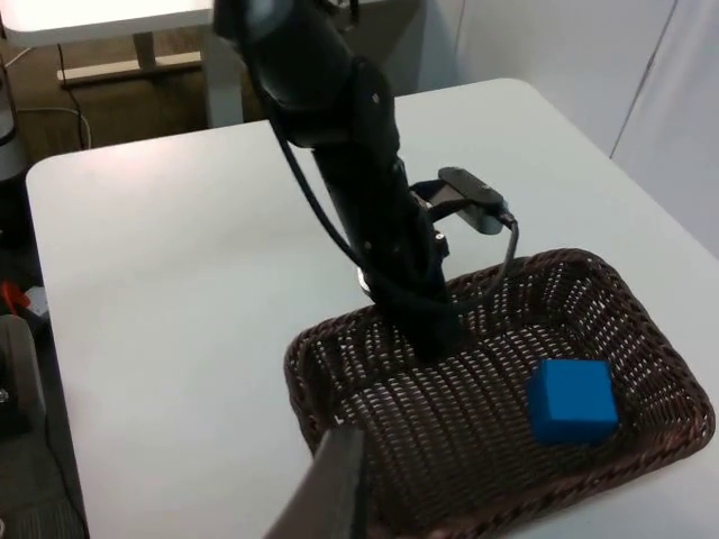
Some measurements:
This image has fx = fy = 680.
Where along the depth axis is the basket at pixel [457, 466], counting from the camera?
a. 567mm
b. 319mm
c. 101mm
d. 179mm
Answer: a
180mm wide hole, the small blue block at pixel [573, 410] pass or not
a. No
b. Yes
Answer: b
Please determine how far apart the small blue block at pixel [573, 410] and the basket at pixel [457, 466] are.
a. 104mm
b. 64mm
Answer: a
